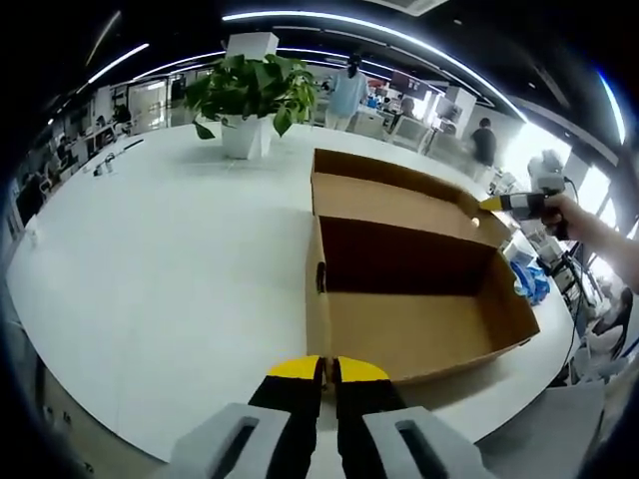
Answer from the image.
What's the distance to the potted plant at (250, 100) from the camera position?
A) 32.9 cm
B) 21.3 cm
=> A) 32.9 cm
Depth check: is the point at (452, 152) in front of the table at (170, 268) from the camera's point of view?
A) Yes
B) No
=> B) No
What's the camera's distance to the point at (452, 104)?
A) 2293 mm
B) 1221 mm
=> A) 2293 mm
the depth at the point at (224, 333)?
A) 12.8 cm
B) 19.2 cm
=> B) 19.2 cm
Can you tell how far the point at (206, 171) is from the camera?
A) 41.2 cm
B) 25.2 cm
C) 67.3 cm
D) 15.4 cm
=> A) 41.2 cm
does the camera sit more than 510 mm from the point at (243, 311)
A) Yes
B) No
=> B) No
